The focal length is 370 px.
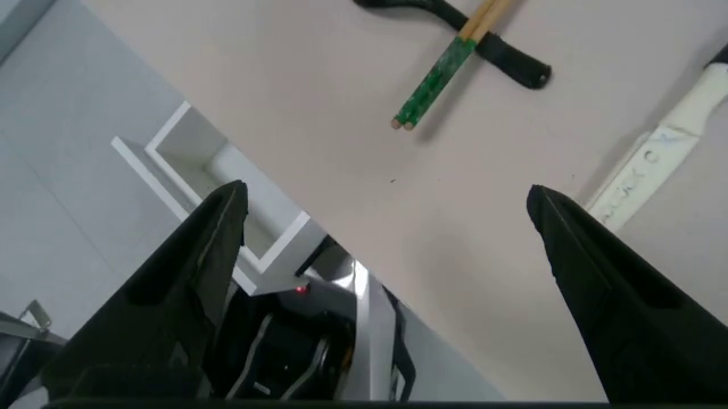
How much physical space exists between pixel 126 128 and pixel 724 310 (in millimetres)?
1493

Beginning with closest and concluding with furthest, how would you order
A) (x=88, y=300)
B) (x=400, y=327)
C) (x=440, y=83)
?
(x=440, y=83)
(x=400, y=327)
(x=88, y=300)

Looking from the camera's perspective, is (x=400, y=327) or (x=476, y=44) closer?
(x=476, y=44)

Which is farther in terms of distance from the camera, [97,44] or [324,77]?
[97,44]

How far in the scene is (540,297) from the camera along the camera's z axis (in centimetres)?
25.8

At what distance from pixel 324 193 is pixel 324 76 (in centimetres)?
10.3

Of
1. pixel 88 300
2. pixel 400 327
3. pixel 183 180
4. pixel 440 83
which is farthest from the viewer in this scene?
pixel 88 300

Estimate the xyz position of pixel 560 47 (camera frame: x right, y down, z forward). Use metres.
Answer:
(0.159, -0.126, 0.295)

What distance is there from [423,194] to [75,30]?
5.408 ft

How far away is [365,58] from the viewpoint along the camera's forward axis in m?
0.313

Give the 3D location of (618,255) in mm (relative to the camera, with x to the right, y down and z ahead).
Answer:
(62, 13, 89)

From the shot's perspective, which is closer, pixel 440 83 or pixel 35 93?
pixel 440 83

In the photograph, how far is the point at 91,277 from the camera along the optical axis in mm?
1271

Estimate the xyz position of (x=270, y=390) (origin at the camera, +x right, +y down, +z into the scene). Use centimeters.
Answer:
(-21.6, 44.2, 86.9)

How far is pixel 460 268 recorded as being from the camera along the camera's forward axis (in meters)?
0.268

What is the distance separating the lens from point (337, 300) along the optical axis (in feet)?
2.815

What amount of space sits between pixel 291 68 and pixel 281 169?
92mm

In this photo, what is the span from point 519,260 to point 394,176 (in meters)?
0.110

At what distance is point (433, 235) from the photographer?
275 mm

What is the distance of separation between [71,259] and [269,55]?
1.398 meters

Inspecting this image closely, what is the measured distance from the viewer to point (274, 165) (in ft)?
0.989

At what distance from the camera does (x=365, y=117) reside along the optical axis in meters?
0.301

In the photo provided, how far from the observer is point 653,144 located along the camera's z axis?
262 millimetres
